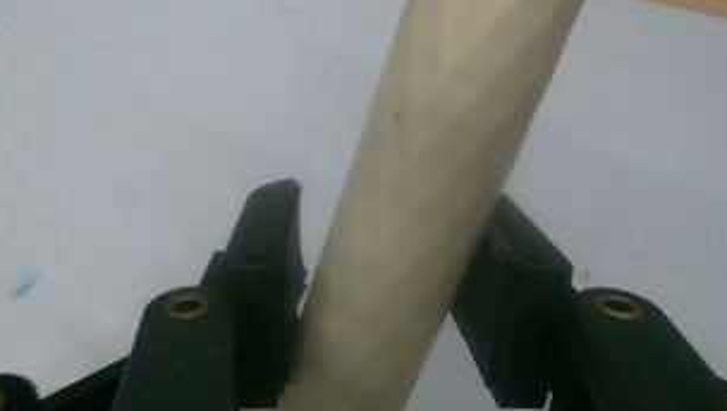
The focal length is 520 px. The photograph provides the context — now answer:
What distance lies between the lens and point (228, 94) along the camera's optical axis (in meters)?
0.24

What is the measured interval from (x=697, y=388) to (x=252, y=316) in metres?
0.06

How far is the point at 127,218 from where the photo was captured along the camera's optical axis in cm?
20.5

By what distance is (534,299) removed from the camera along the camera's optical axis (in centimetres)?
7.7

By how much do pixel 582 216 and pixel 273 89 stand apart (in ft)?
0.47

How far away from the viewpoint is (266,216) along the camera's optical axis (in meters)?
0.09

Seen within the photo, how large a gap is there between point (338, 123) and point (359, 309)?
0.16 meters

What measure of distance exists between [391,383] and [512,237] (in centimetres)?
3.0

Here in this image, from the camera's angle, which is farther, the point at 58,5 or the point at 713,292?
the point at 58,5

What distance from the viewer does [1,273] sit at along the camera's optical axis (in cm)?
19.2

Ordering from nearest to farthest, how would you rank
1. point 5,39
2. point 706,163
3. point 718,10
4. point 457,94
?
point 457,94
point 706,163
point 5,39
point 718,10

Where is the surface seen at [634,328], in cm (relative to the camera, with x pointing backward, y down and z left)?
(-6.8, 1.6, -3.4)

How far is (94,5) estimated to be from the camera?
0.930 feet

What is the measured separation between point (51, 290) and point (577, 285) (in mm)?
193

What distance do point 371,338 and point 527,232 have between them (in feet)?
0.10

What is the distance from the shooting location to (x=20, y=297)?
0.613 ft

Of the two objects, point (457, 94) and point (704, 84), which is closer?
point (457, 94)

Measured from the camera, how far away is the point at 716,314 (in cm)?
18.2

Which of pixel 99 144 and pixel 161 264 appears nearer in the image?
pixel 161 264

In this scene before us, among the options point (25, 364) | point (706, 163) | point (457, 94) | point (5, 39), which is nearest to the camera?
point (457, 94)

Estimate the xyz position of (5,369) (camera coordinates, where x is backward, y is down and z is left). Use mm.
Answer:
(-172, 57, 125)

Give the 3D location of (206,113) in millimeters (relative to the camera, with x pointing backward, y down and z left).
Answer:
(-236, -43, 73)

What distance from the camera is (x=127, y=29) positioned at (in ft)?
0.89
